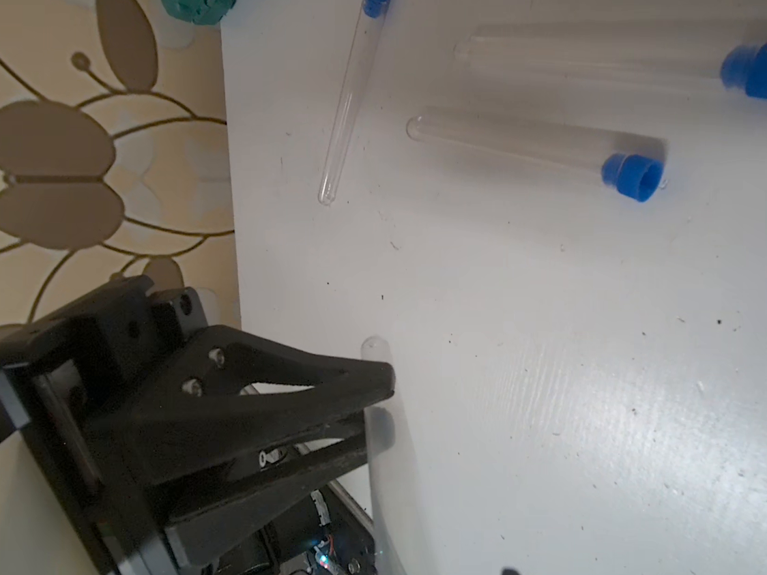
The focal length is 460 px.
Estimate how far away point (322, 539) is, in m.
0.51
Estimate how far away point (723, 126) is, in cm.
16.8
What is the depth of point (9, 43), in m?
0.46
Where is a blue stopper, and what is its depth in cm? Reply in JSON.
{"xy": [632, 173], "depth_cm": 18.9}
